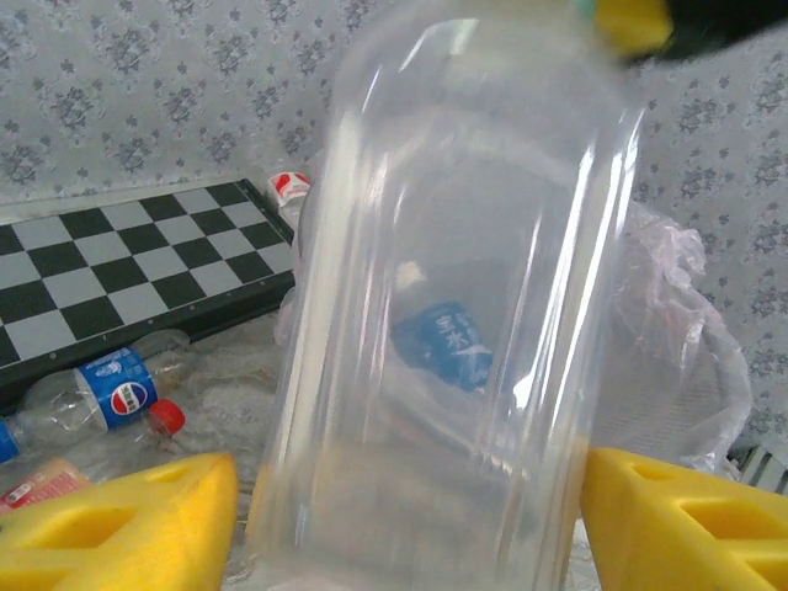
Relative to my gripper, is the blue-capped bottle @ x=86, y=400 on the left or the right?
Going by the photo, left.

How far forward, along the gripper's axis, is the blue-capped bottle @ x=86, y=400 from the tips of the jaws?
Still 0.224m.

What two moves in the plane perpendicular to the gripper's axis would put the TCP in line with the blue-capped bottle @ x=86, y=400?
You'd move 0.244m to the left and 0.158m down.

